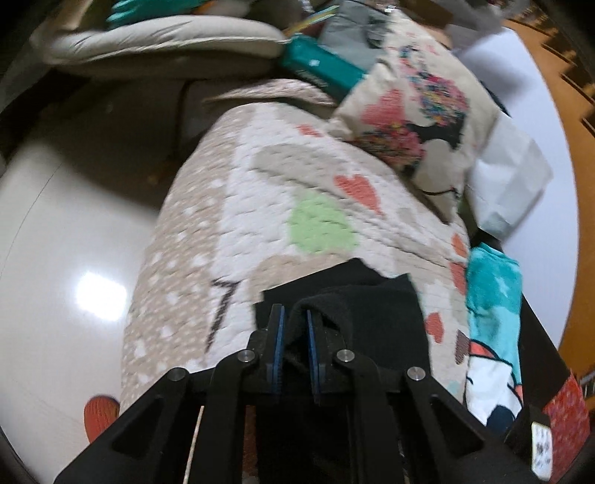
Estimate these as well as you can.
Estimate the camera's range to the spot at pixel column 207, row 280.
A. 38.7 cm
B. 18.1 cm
B. 18.1 cm
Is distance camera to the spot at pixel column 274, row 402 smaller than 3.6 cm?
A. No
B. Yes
A. No
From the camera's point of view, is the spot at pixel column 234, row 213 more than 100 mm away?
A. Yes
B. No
A. Yes
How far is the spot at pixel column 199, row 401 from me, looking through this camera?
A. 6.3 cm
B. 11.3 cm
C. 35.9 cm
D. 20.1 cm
A. 6.3 cm
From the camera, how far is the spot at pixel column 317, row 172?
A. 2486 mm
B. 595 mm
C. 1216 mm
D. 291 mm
D. 291 mm
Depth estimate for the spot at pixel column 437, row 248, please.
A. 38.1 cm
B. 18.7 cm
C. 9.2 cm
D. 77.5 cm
A. 38.1 cm
